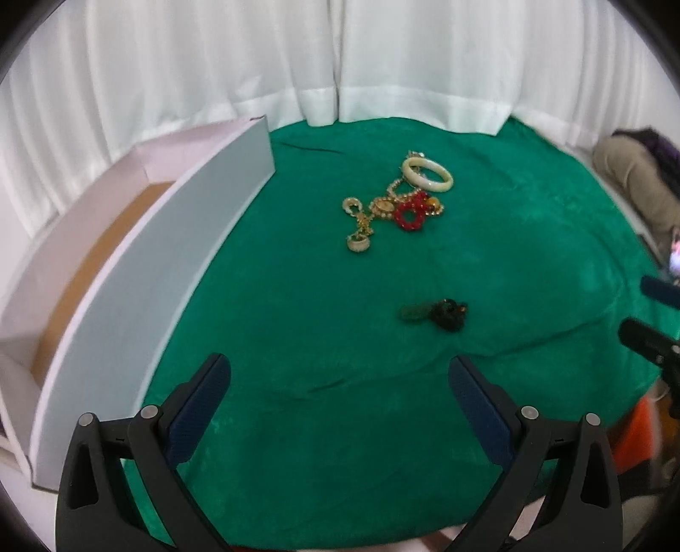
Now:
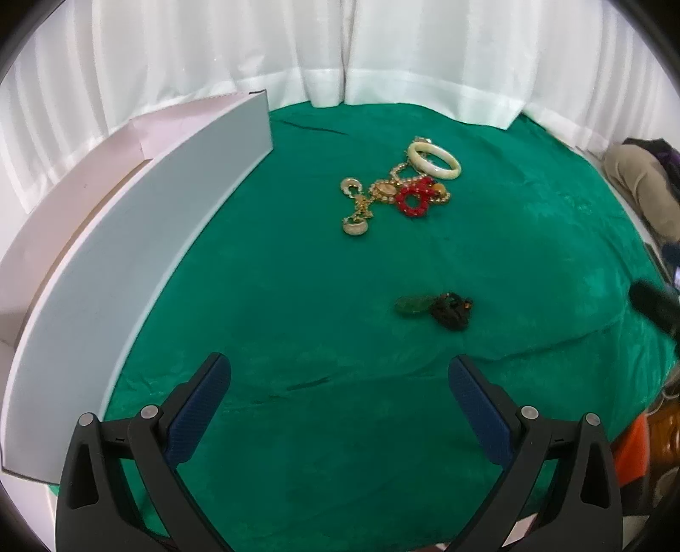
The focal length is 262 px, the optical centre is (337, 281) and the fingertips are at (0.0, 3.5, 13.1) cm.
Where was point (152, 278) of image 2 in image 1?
[173, 300]
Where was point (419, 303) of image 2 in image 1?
[419, 310]
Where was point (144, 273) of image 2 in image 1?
[166, 296]
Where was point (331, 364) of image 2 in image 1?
[344, 368]
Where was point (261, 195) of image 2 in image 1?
[268, 218]
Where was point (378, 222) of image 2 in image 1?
[379, 238]
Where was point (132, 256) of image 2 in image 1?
[154, 282]
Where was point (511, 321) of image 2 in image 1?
[504, 319]
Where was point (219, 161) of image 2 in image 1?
[227, 189]
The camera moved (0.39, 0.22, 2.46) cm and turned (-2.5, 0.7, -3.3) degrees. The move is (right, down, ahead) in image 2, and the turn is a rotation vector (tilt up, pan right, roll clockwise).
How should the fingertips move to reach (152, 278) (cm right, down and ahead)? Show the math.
Same point in image 1: (173, 300)
Lens distortion: too large to triangulate
Estimated depth ≈ 19.4 cm
Right of the camera ≈ -16.7 cm
Down from the camera ≈ -0.2 cm
Offset = (right, down, depth) − fingertips = (-16.7, -0.2, 19.4) − (0.0, 3.5, 13.1) = (-16.7, -3.7, 6.3) cm
Would the fingertips close on that exact spot? no
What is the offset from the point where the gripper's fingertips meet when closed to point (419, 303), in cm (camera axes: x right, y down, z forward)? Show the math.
Same point in image 1: (419, 310)
Lens distortion: small
Without the rotation = (419, 310) rotated by (2.5, -0.7, 3.3) degrees = (414, 303)
Disparity in x = 414 − 419 = -5 px, too small to triangulate
Estimated depth ≈ 19.2 cm
Right of the camera ≈ 6.2 cm
Down from the camera ≈ 1.7 cm
Offset = (right, down, depth) − fingertips = (6.2, 1.7, 19.2) − (0.0, 3.5, 13.1) = (6.2, -1.8, 6.1) cm
Would the fingertips close on that exact spot? no
